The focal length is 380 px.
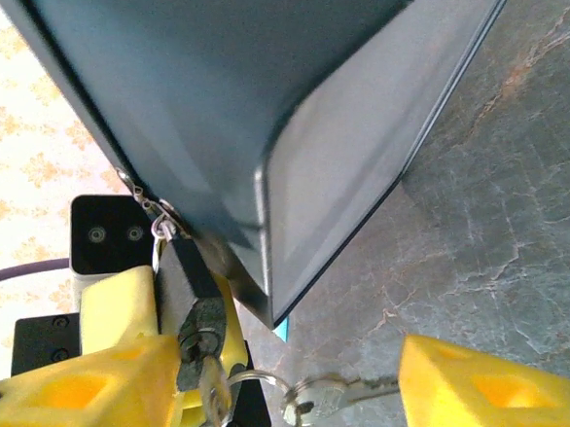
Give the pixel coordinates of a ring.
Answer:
(263,396)

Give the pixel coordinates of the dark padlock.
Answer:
(195, 291)

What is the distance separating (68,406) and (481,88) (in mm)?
197

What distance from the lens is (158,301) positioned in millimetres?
110

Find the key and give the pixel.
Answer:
(320, 397)

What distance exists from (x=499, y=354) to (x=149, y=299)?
0.479 ft

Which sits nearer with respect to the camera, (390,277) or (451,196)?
(451,196)

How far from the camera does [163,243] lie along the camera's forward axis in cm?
12.6

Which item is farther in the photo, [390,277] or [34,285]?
[34,285]

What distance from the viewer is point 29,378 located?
2.73 inches

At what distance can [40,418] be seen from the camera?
5.9 centimetres

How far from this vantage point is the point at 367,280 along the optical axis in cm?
26.8

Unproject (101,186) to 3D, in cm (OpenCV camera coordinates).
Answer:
(-32.4, -4.8, 66.9)

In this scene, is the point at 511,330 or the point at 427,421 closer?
the point at 427,421

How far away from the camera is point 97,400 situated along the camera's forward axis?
0.063 metres

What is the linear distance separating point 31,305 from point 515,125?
717 mm

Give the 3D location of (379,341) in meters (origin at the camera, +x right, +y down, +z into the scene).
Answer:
(0.062, 0.084, 0.248)

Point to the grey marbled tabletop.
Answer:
(516, 175)

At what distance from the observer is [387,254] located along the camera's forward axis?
246 mm

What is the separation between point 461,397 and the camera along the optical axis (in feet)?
0.209

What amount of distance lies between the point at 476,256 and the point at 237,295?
11.2 centimetres
